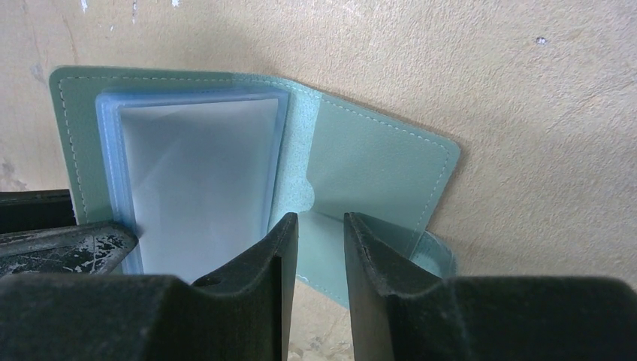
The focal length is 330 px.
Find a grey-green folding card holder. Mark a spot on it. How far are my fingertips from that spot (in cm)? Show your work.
Where the fingertips would meet: at (321, 219), depth ≈ 15.0 cm
Grey-green folding card holder: at (204, 152), depth ≈ 12.9 cm
Forward = object depth - fingertip depth = 12.9 - 15.0 = -2.1 cm
Right of the fingertips ≈ -4.6 cm
Down from the fingertips ≈ -2.8 cm
Total distance = sqrt(forward^2 + right^2 + down^2) = sqrt((-2.1)^2 + (-4.6)^2 + (-2.8)^2) = 5.8 cm
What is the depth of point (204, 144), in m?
0.127
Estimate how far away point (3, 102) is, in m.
0.267
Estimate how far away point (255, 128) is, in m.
0.139
